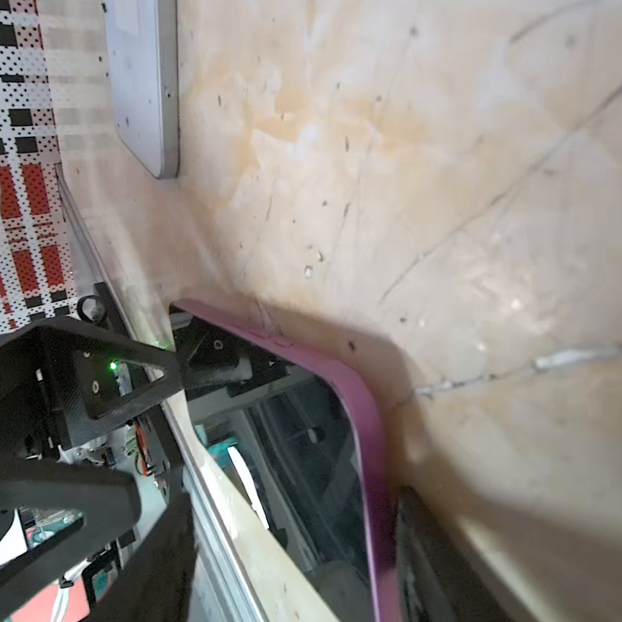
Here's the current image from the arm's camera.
From the end effector fingertips to the pink phone case located at (342, 378) it is 34 mm.
